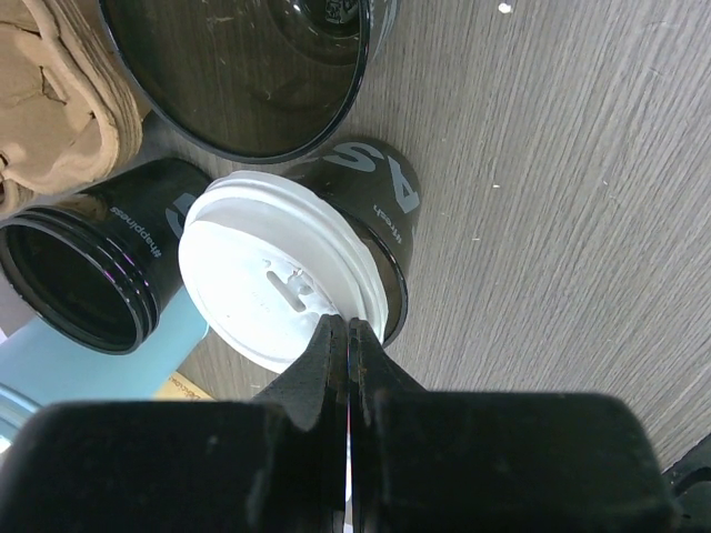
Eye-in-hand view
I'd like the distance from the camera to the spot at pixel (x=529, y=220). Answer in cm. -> About 23 cm.
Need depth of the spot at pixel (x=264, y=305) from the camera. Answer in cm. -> About 16 cm.
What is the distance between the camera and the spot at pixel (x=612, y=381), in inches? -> About 11 in.
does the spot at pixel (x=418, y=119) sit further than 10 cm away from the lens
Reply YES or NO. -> YES.
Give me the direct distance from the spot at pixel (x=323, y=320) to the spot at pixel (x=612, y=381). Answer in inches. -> About 9 in.
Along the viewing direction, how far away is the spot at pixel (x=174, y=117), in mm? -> About 152 mm.
